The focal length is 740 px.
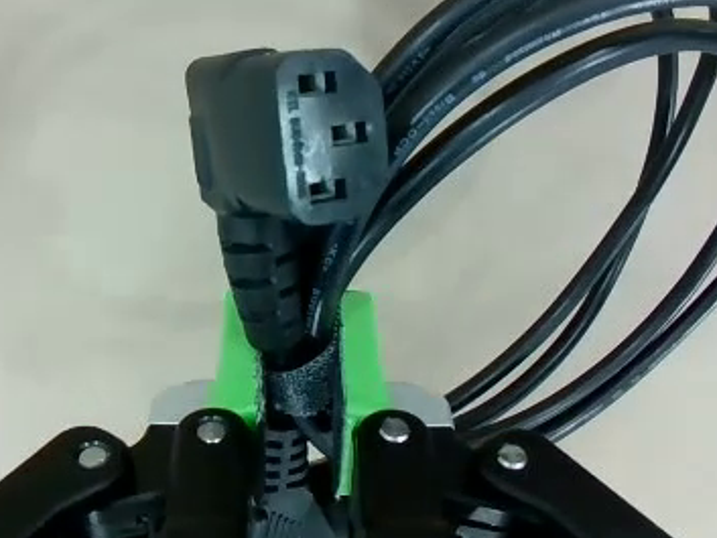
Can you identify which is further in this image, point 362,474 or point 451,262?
point 451,262

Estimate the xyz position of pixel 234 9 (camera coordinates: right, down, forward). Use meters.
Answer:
(-0.039, -0.084, 0.225)

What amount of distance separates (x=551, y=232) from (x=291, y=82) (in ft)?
0.731

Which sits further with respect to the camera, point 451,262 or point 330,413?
point 451,262

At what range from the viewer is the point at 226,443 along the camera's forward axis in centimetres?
10.8

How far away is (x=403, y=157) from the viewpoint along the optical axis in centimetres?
12.2

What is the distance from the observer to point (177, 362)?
29.8 cm

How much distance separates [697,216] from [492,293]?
4.02 inches

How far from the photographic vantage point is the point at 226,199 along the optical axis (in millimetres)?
115

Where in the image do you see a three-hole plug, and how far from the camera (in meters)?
(289, 132), 0.093 meters

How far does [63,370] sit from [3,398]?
0.035 m

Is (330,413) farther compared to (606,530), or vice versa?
(330,413)

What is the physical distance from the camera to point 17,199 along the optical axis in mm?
246

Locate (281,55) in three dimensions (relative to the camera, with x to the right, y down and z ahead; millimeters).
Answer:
(-10, -28, 92)

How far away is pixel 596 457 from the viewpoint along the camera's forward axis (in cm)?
38.5

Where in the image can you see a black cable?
(665, 149)

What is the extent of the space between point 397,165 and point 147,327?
0.625 feet

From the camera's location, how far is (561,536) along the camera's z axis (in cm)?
9.6

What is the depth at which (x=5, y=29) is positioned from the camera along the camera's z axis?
21.2 cm
